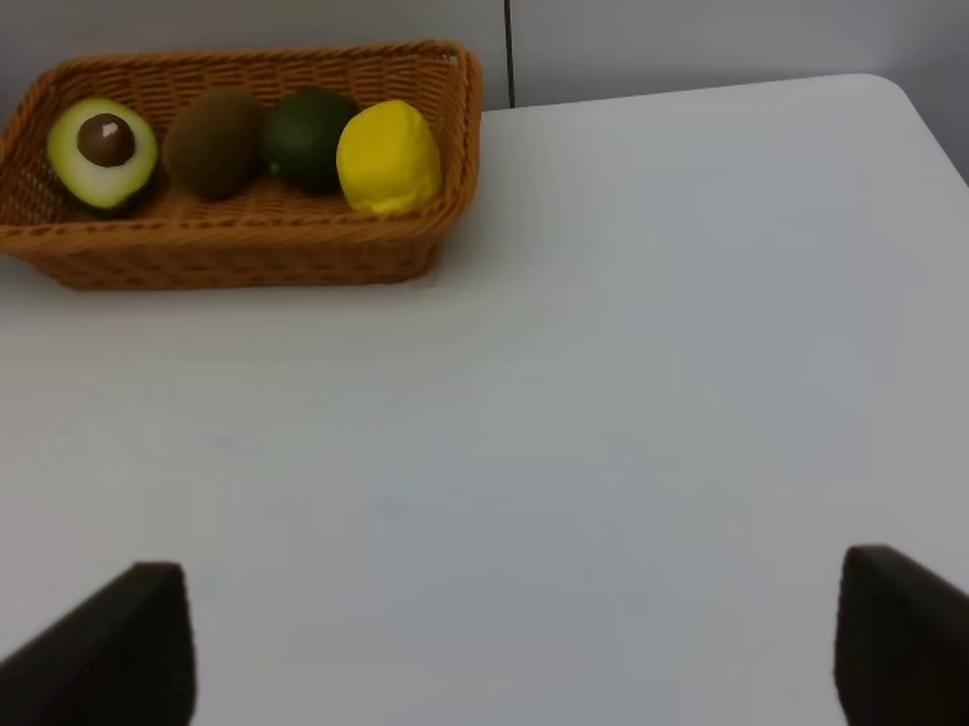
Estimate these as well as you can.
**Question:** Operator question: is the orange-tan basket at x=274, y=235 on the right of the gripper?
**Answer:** No

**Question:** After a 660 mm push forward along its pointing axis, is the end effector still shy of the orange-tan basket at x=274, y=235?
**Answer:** No

